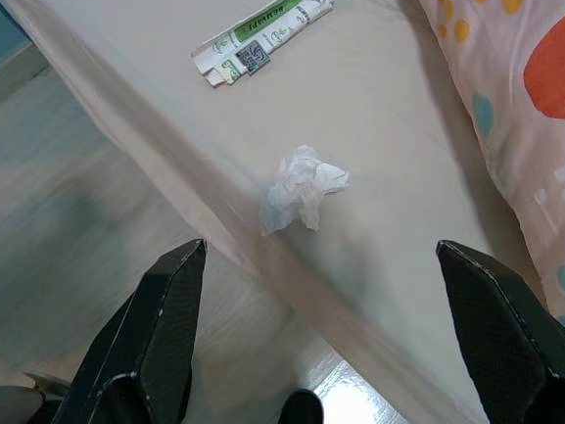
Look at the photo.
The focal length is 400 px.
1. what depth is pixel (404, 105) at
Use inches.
13.2 in
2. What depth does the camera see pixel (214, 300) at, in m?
0.737 m
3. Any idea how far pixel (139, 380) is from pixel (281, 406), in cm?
66.8 cm
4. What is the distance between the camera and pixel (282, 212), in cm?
30.6 cm
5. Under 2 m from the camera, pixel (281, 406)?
Yes
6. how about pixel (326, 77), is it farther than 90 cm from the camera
No
